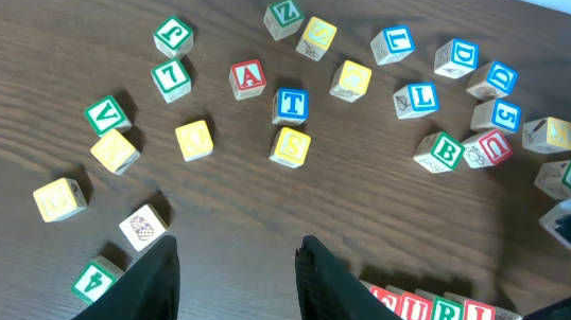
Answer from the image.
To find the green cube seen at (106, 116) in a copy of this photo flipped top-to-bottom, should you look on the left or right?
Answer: left
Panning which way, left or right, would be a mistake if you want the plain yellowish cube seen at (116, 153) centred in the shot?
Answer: right
